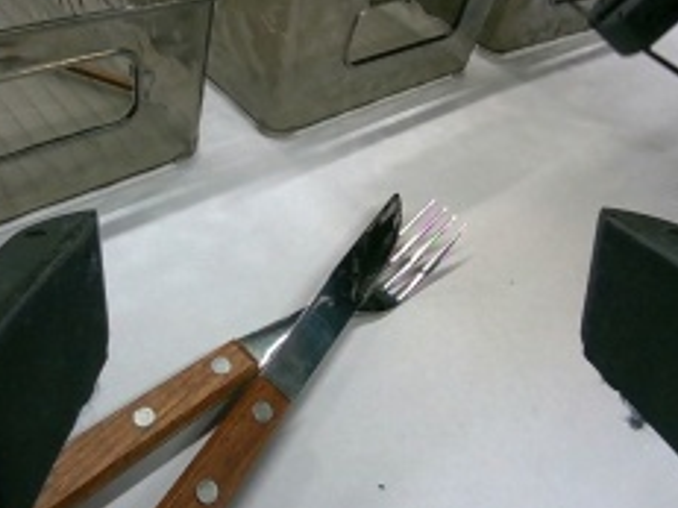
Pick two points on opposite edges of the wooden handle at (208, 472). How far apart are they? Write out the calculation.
Actual span ≈ 1.3 cm
Opposite edges: (194, 461), (234, 492)
Span in pixels = √((234 − 194)² + (492 − 461)²) = 51 px
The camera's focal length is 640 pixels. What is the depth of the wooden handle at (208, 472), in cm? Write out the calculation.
Depth = focal length × actual span / span in pixels = 640 × 1.3 / 51 = 16.3 cm
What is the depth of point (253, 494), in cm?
17.6
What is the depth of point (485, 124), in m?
0.34
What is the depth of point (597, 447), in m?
0.21
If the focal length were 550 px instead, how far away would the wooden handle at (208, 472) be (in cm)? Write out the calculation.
Depth = focal length × actual span / span in pixels = 550 × 1.3 / 51 = 14.0 cm
